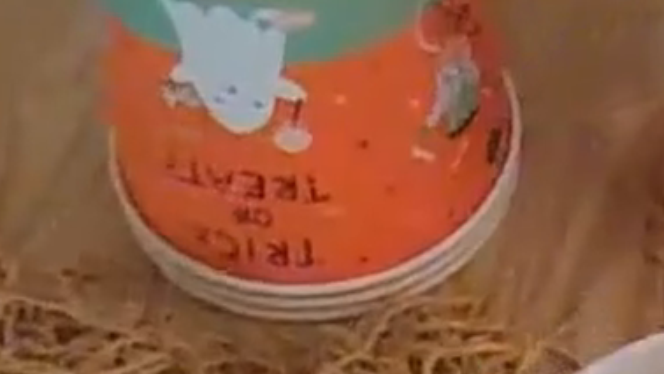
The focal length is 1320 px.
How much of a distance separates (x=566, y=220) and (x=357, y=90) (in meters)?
0.13

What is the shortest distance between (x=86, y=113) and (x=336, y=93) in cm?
18.4

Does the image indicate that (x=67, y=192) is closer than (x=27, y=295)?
No

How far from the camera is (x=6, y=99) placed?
1.893ft

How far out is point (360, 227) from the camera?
45.9 cm

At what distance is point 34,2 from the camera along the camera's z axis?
60.8 centimetres

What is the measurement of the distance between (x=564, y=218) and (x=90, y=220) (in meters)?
0.19

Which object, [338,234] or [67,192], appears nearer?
[338,234]

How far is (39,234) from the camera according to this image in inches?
20.62

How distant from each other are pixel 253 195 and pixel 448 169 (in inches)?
2.80

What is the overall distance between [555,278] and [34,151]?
222mm

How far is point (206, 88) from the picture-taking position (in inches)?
16.66

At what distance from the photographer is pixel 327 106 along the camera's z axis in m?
0.42

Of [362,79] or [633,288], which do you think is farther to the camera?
[633,288]

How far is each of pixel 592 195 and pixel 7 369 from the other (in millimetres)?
227

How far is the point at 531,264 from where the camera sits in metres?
0.50

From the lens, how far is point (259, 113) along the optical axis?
42.6cm

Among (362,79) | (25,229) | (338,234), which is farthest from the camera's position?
(25,229)

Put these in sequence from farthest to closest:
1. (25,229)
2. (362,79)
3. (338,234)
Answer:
(25,229), (338,234), (362,79)

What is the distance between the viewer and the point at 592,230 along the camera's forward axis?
1.665 ft

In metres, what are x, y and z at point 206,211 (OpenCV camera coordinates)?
(-0.046, 0.009, 0.483)

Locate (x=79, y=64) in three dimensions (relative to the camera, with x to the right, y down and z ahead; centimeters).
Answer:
(-11.2, -5.5, 58.8)

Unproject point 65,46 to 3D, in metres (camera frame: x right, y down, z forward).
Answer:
(-0.119, -0.063, 0.594)
